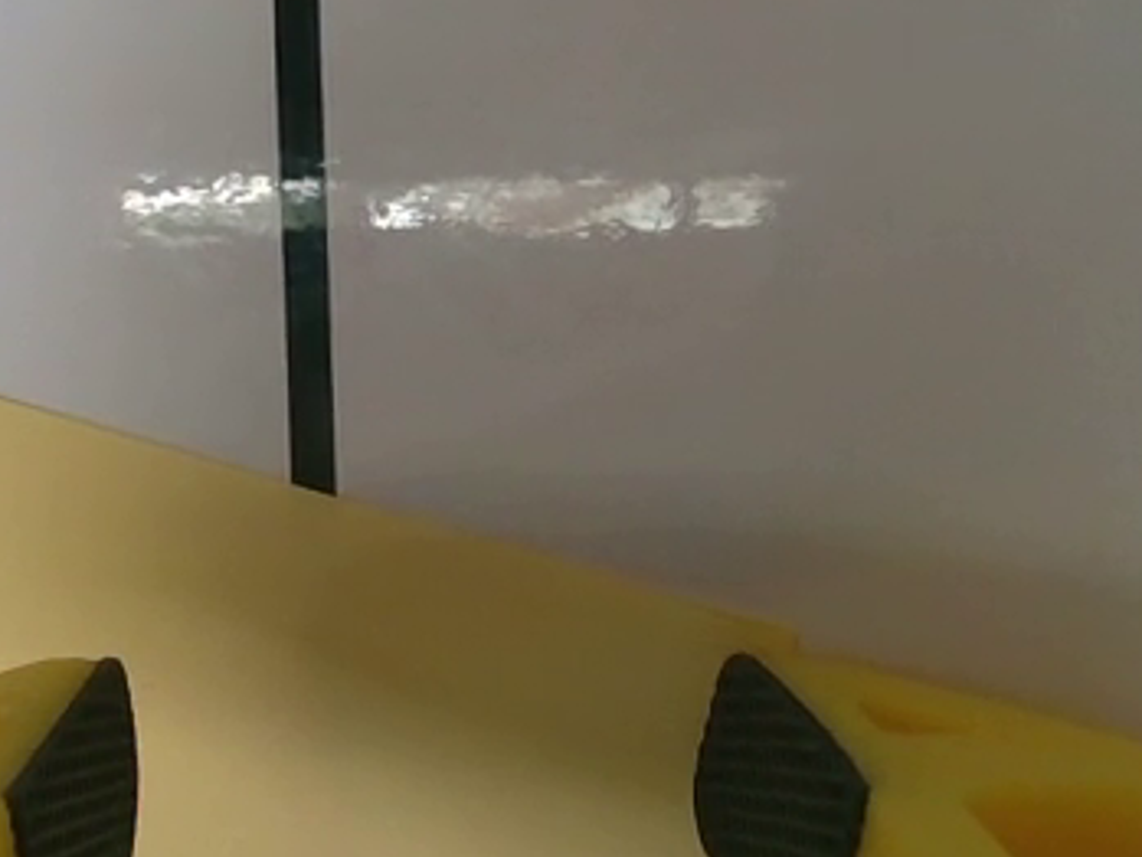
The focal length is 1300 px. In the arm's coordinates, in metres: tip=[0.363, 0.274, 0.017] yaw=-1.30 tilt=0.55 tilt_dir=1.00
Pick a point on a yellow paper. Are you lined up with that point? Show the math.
Yellow paper: at (417, 737)
Spot straight below the gripper: (468, 682)
Gap right in the picture: about -0.004 m
Gap up in the picture: about -0.005 m
Picture right, in the arm's axes = (cos(yaw), sin(yaw)) = (cos(-1.30), sin(-1.30)) = (0.267, -0.964)
Picture up, in the arm's axes = (-sin(yaw), cos(yaw)) = (0.964, 0.267)
Move = gap right * picture right + gap up * picture up = -0.004 * (0.267, -0.964) + (-0.005) * (0.964, 0.267) = (-0.006, 0.003) m
New position = tip + move = (0.363, 0.274) + (-0.006, 0.003) = (0.357, 0.277) m
Length of the move = sqrt((-0.006)^2 + 0.003^2) = 0.007 m
Lined up (within 0.02 m)? 0.007 < 0.02, so yes
